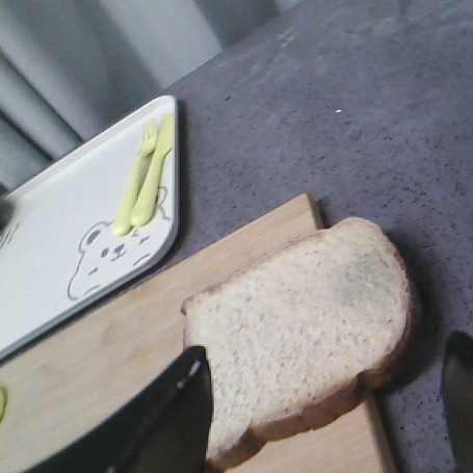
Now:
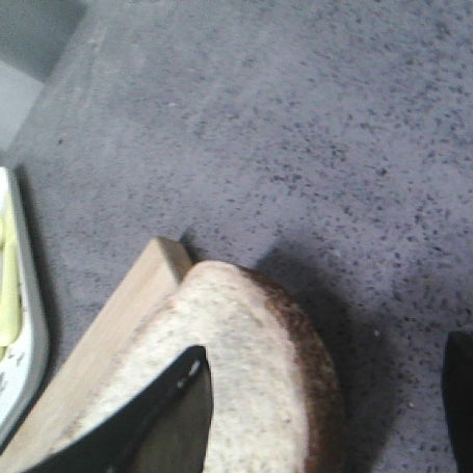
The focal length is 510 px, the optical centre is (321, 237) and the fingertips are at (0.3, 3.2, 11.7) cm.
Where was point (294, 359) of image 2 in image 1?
[406, 289]
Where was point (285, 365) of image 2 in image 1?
[398, 290]
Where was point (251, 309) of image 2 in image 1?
[382, 254]
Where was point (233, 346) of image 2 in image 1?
[363, 271]
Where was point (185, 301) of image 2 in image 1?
[333, 236]
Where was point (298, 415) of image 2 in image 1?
[399, 318]
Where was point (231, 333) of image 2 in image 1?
[363, 263]
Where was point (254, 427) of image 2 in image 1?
[365, 318]
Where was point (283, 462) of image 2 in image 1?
[380, 340]
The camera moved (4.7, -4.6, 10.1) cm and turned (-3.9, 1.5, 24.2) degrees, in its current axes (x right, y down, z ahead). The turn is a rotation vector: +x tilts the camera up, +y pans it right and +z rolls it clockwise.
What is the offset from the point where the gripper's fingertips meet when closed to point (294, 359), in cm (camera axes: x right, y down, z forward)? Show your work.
Match in image 1: (406, 289)
Lens distortion: small
Without the rotation = (406, 289) rotated by (3.9, -1.5, -24.2) degrees = (399, 219)
Disparity in y = 219 − 359 = -140 px
Pixels from centre = 219 − 237 = -18 px
Depth = (focal length × move down − pixels from centre × move ahead) ÷ disparity = (510 × (-4.6) − (-18) × 10.1) ÷ (-140) = (-2346 − (-181.8)) ÷ (-140) = -2164.2 ÷ (-140) = 15.5 cm
Right of the camera = (x − centre x) × depth ÷ focal length = (294 − 321) × 15.5 ÷ 510 = -0.8 cm
Down from the camera = (y − centre y) × depth ÷ focal length = (359 − 237) × 15.5 ÷ 510 = 3.7 cm
Offset = (right, down, depth) − fingertips = (-0.8, 3.7, 15.5) − (0.3, 3.2, 11.7) = (-1.1, 0.5, 3.8) cm
Between the fingers? no
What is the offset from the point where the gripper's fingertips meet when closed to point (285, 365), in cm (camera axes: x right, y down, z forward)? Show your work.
Match in image 1: (398, 290)
Lens distortion: small
Without the rotation = (398, 290) rotated by (3.9, -1.5, -24.2) degrees = (392, 223)
Disparity in y = 223 − 365 = -142 px
Pixels from centre = 223 − 237 = -14 px
Depth = (focal length × move down − pixels from centre × move ahead) ÷ disparity = (510 × (-4.6) − (-14) × 10.1) ÷ (-142) = (-2346 − (-141.4)) ÷ (-142) = -2204.6 ÷ (-142) = 15.5 cm
Right of the camera = (x − centre x) × depth ÷ focal length = (285 − 321) × 15.5 ÷ 510 = -1.1 cm
Down from the camera = (y − centre y) × depth ÷ focal length = (365 − 237) × 15.5 ÷ 510 = 3.9 cm
Offset = (right, down, depth) − fingertips = (-1.1, 3.9, 15.5) − (0.3, 3.2, 11.7) = (-1.4, 0.7, 3.8) cm
Between the fingers? no
